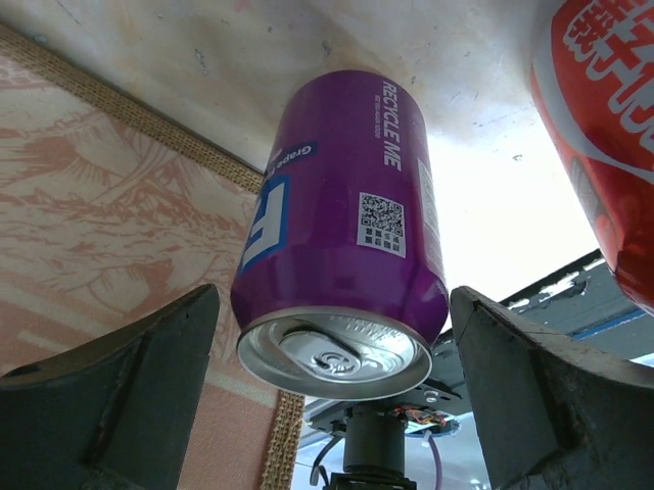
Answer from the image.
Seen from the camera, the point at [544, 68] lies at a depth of 0.132 m.
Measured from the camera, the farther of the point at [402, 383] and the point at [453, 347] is the point at [453, 347].
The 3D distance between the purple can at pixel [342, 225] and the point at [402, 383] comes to 0.054 m.
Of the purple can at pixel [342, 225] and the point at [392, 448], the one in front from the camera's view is the purple can at pixel [342, 225].
